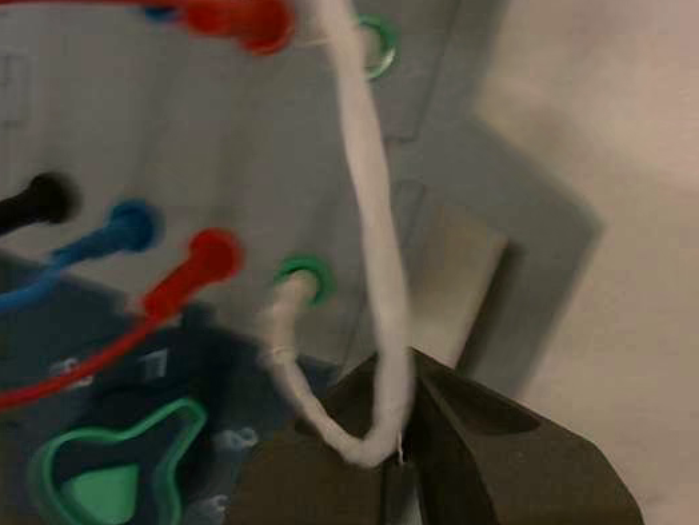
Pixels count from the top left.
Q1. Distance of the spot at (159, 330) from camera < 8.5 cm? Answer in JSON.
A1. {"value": false}

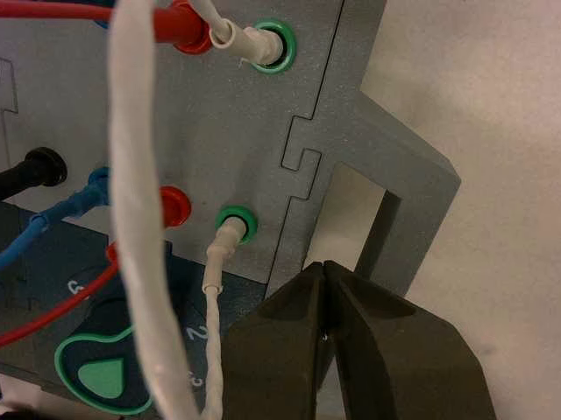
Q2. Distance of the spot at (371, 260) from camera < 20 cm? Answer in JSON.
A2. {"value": true}

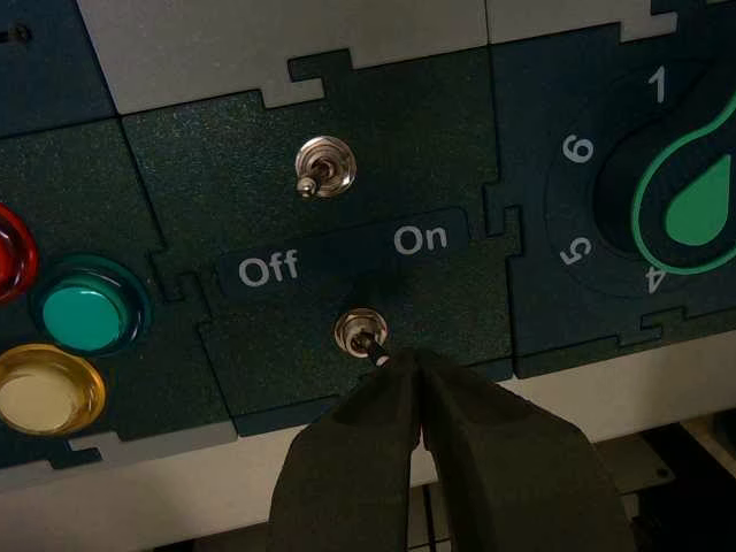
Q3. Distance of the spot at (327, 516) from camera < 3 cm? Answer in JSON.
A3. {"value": false}

